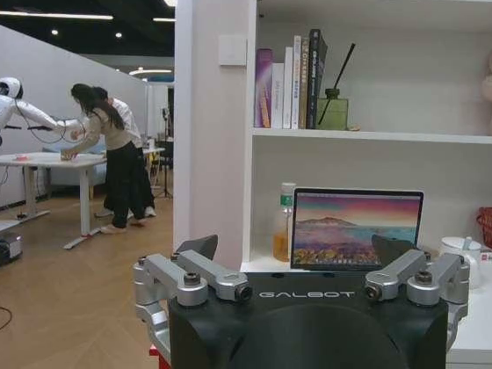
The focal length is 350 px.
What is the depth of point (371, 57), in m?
1.074
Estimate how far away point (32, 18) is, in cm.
529.4
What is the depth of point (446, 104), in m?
1.091
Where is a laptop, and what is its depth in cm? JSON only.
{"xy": [356, 230], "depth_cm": 80.4}
